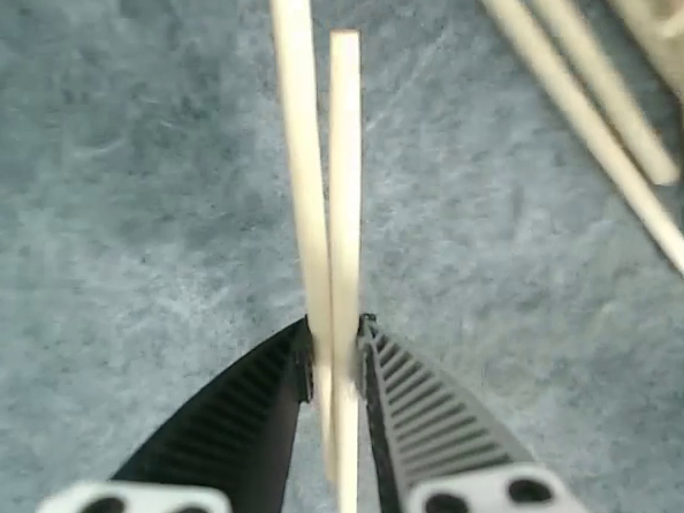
depth to the spot at pixel <394, 239> - 5.6 in
Distance (the spot at pixel <23, 465>, the spot at pixel <662, 158>) - 9.3 in
viewer distance to the spot at pixel <23, 465> - 7.9 in
distance camera to the spot at pixel <655, 266> - 5.6 in
camera range to the spot at pixel <638, 360> - 6.2 in
